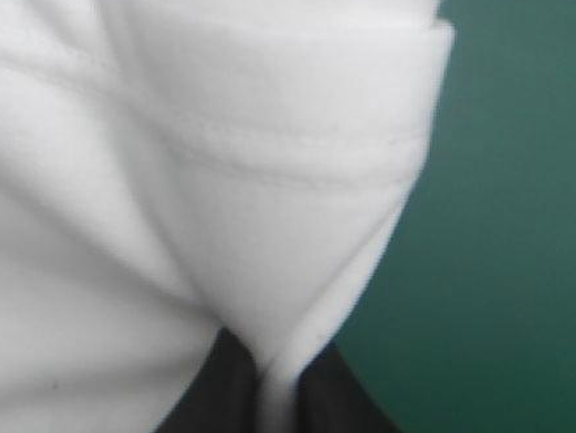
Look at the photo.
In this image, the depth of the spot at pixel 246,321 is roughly 122 mm.
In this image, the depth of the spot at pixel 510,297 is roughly 225 mm.
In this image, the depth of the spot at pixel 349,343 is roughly 226 mm.
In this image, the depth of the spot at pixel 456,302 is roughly 225 mm.
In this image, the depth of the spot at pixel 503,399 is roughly 231 mm.
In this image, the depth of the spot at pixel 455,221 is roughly 220 mm.
